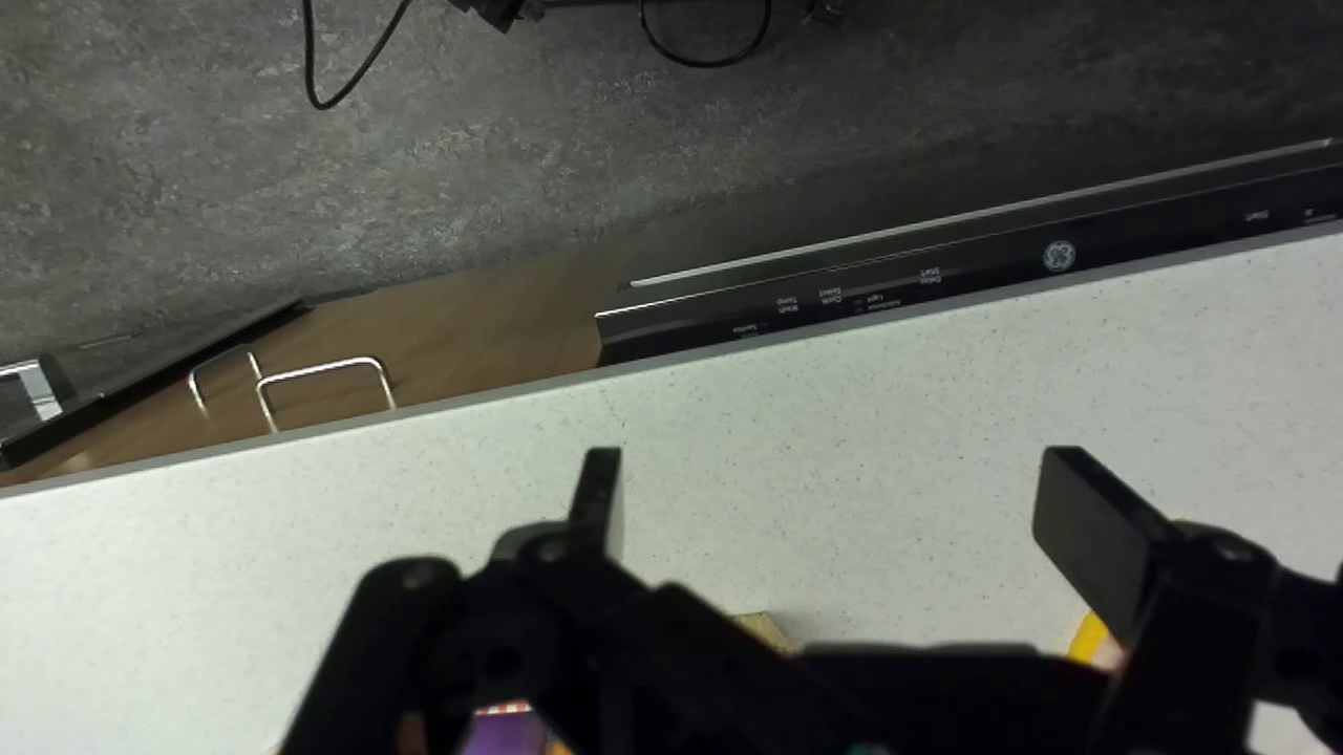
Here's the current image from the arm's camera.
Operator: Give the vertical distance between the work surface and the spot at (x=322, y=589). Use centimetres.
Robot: 0.0 cm.
